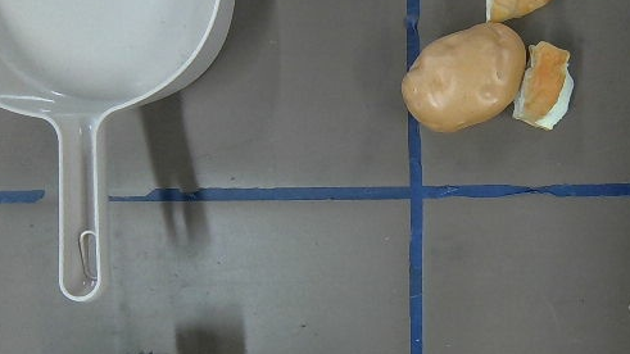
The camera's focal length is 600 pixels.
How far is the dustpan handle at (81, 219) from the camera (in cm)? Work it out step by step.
True span: about 12.8 cm
Opposite edges: (78, 116), (85, 301)
Span in the image = sqrt((85 - 78)^2 + (301 - 116)^2) = 185 px
Depth = focal length * true span / span in the image = 600 * 12.8 / 185 = 41.5 cm
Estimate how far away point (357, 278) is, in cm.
48.6
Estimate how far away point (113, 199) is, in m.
0.48
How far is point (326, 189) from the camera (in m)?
0.48
